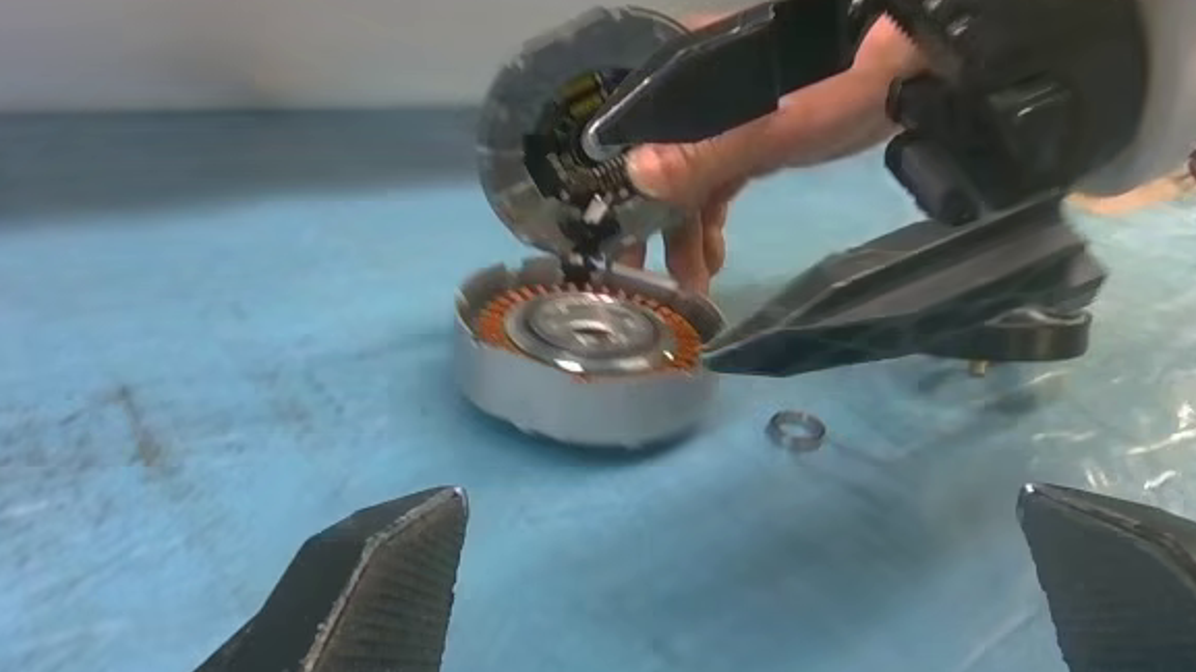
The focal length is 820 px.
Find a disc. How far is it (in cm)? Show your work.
Location: (558, 200)
Edges: (573, 252), (584, 16)
Apparent size = sqrt((584 - 573)**2 + (252 - 16)**2) = 236 px
Physical size ~ 7.5 cm
Distance = focal length * physical size / apparent size = 820 * 7.5 / 236 = 26.1 cm
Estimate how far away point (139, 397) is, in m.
0.26
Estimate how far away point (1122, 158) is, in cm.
17.3
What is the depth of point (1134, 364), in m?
0.38
